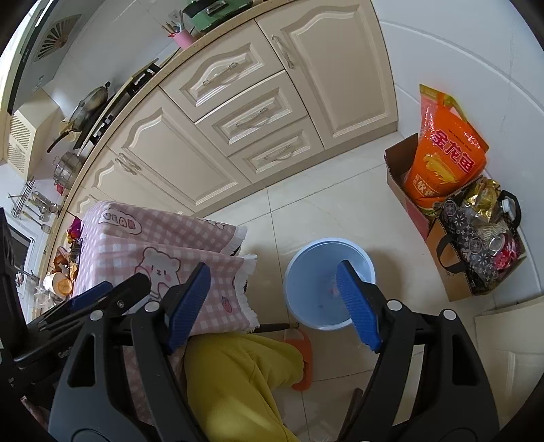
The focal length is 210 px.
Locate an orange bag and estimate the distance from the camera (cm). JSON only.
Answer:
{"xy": [442, 150], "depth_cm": 45.3}

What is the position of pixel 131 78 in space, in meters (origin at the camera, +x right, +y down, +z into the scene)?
(-0.604, -0.558, 0.610)

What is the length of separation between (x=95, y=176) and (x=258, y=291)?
3.404ft

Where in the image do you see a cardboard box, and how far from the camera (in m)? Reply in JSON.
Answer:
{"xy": [398, 170], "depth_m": 0.719}

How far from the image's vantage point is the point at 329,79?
0.661m

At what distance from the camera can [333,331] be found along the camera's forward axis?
2.098ft

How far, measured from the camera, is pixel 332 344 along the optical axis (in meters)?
0.613

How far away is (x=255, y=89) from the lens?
0.669m

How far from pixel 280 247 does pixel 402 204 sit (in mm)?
550

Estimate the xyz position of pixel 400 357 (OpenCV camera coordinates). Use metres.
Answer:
(0.041, 0.047, 0.045)

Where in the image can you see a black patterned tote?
(476, 245)

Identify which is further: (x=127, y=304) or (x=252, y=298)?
(x=252, y=298)

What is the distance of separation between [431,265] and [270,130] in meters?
0.821

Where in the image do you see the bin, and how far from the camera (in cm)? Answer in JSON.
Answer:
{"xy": [299, 269], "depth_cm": 58.9}

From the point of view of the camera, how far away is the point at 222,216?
1.185 metres

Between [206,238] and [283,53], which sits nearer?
[206,238]

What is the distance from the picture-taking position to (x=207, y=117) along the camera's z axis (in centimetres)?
72.9

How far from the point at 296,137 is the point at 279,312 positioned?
733 mm

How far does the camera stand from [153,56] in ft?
2.734

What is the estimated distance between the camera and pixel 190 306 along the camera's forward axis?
84mm

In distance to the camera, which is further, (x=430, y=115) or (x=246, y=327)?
(x=430, y=115)
